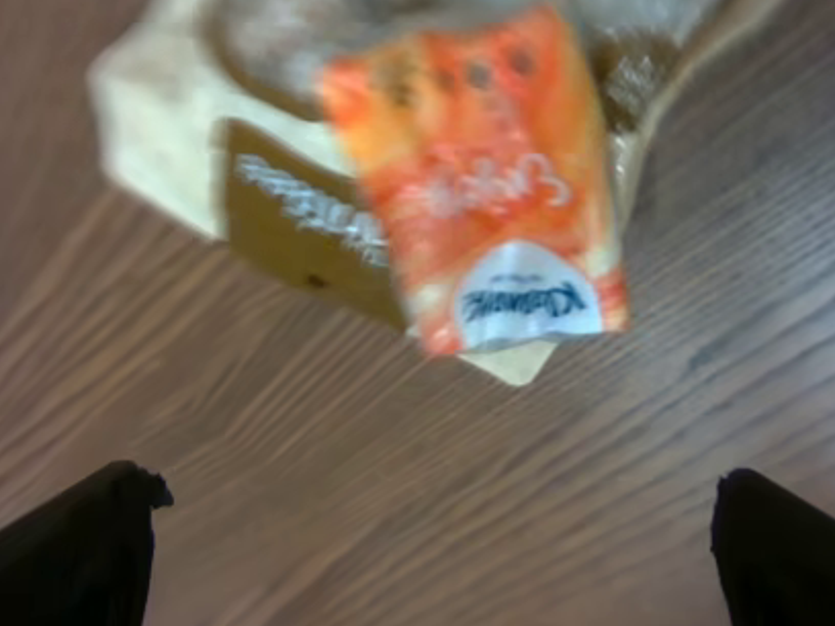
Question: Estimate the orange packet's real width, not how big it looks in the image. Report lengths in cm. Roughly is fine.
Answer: 5 centimeters

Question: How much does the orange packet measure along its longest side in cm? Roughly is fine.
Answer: 7 centimeters

